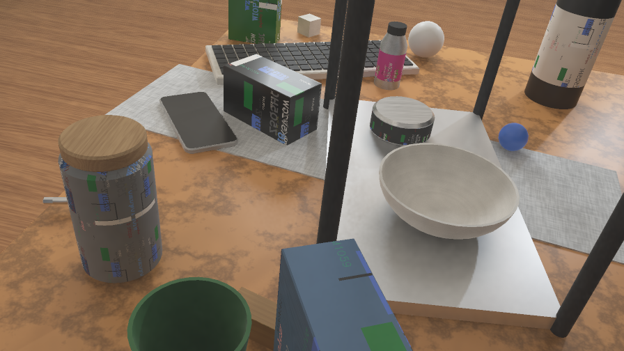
Input: If you measured from the camera, would the bottle seen at x=391, y=57 or the box seen at x=271, y=98 be closer?
Output: The box.
Input: If you measured from the camera, would the spot at x=181, y=297 or the ball seen at x=513, y=136 be closer?
Output: The spot at x=181, y=297.
Input: If you measured from the camera, would the spot at x=252, y=349 or the can seen at x=401, y=120 be closer?
Output: The spot at x=252, y=349.
Input: If you measured from the camera, would the spot at x=8, y=231 or the spot at x=359, y=214 be closer?
Output: The spot at x=359, y=214.
Input: If you measured from the camera, would the spot at x=446, y=203 or the spot at x=32, y=131 be closer?
Output: The spot at x=446, y=203.
Input: Now find how far the ball seen at x=513, y=136 is from the box seen at x=271, y=98.
Output: Approximately 33.7 cm.
Input: what depth is the spot at x=187, y=83 at
Output: Approximately 83.0 cm.
